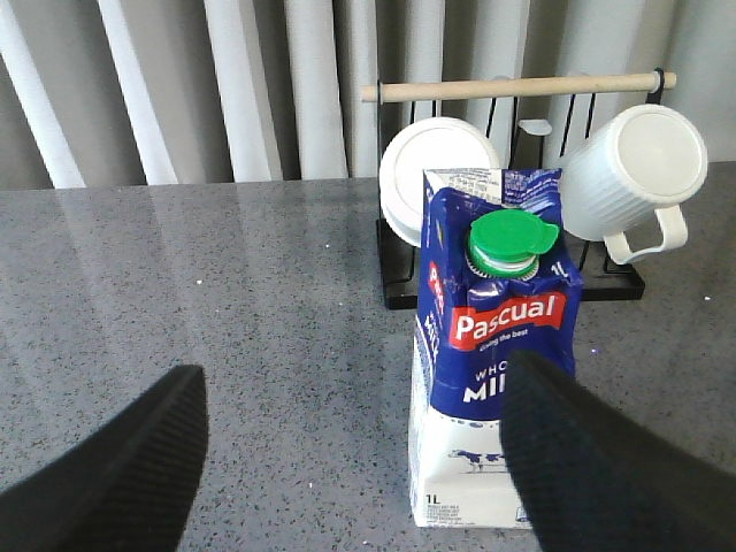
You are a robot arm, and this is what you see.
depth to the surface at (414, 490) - 32.5 centimeters
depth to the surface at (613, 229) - 43.9 centimeters
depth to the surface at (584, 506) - 7.9 centimeters
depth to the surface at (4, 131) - 67.9 centimeters
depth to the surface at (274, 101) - 64.3 centimeters
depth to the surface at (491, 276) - 23.3 centimeters
